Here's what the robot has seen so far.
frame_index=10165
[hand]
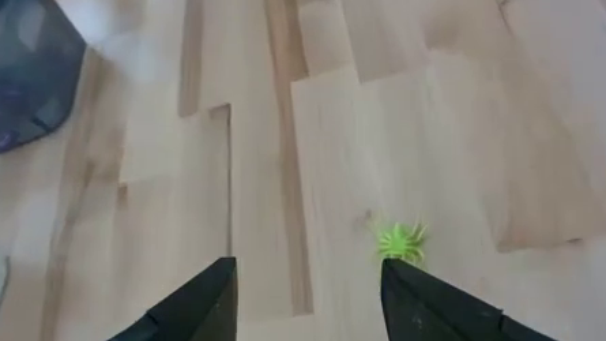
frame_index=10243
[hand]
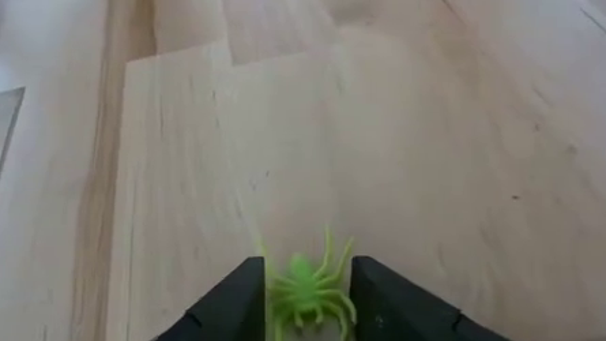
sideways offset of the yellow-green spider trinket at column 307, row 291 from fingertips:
0.1 cm to the left
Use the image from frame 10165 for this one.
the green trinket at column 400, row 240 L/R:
right
